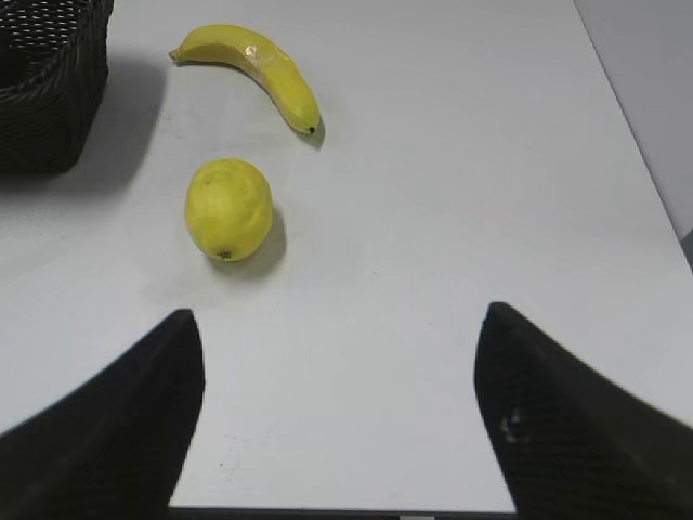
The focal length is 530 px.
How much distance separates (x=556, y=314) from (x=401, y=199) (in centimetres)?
14.7

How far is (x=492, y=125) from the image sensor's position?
487 mm

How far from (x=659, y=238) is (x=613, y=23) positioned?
0.825ft

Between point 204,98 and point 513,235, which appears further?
point 204,98

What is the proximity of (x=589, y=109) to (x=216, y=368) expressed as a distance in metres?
0.401

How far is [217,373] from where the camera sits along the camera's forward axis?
352mm

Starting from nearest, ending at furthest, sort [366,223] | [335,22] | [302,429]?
1. [302,429]
2. [366,223]
3. [335,22]

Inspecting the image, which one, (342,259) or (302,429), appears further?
(342,259)

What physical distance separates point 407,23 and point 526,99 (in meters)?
0.167

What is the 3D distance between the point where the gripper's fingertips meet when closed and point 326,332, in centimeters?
24.9

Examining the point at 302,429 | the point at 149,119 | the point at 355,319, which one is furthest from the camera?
the point at 149,119

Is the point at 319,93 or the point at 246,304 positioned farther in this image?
the point at 319,93

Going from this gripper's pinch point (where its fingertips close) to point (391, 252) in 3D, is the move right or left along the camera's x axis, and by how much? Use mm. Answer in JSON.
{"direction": "right", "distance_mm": 34}

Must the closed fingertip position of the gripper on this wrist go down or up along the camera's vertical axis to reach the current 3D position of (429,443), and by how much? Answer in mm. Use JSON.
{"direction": "down", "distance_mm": 97}

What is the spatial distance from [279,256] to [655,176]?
0.317m

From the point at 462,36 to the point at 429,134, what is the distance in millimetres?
161

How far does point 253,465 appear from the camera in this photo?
317 mm

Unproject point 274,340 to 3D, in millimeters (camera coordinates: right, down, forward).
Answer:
(-51, 69, 363)

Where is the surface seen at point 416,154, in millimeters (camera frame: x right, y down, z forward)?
(59, -75, 466)

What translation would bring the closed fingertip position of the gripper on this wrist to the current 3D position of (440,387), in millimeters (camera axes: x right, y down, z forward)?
(60, 69, 220)

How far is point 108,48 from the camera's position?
0.567 m

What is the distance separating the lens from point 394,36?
57.3cm

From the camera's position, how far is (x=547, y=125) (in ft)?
1.593

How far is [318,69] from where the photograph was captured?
542 mm

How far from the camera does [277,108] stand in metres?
0.503

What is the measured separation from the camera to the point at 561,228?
1.355 feet

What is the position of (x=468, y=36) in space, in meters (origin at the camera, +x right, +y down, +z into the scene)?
(0.128, -0.218, 0.572)
